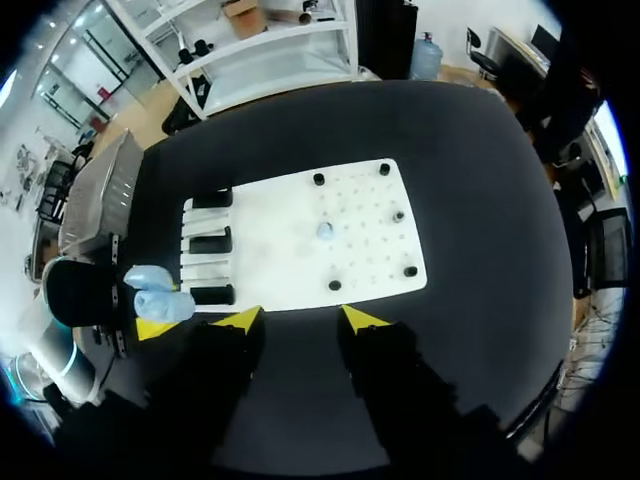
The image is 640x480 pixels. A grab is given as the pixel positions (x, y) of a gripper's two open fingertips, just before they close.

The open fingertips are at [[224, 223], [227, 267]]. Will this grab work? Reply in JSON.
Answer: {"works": true}

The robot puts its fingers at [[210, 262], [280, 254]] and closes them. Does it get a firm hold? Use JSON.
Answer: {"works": false, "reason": "misses"}

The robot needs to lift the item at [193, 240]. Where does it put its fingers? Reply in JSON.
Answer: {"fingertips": [[217, 229], [218, 264]]}

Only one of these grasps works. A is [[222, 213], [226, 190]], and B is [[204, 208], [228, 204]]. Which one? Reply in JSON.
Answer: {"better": "A", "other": "too_narrow"}

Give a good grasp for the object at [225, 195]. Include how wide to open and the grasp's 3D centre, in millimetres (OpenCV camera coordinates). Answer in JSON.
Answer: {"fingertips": [[215, 216], [217, 189]], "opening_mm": 40, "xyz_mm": [-119, -40, 257]}

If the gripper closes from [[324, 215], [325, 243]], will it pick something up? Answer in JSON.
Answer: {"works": true}

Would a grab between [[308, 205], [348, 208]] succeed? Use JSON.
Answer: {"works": false, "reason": "misses"}

